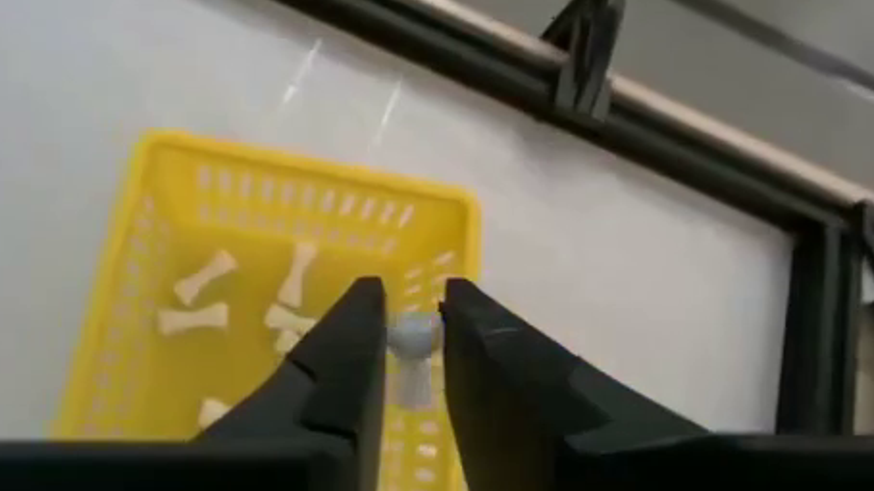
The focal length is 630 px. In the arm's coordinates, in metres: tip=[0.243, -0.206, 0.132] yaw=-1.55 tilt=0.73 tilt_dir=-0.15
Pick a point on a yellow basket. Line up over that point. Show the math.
Yellow basket: at (218, 195)
Going straight down, the gripper lands at: (338, 382)
Gap right in the image ≈ -0.048 m
Gap up in the image ≈ 0.059 m
Image right, in the arm's axes = (cos(yaw), sin(yaw)) = (cos(-1.55), sin(-1.55)) = (0.021, -1.000)
Image up, in the arm's axes = (-sin(yaw), cos(yaw)) = (1.000, 0.021)
Move = gap right × image right + gap up × image up = -0.048 × (0.021, -1.000) + 0.059 × (1.000, 0.021) = (0.058, 0.049) m
New position = tip + move = (0.243, -0.206) + (0.058, 0.049) = (0.301, -0.157) m
Length of the move = √(0.058² + 0.049²) = 0.076 m
Lined up to begin with (within 0.02 m)? 0.076 ≥ 0.02, so no
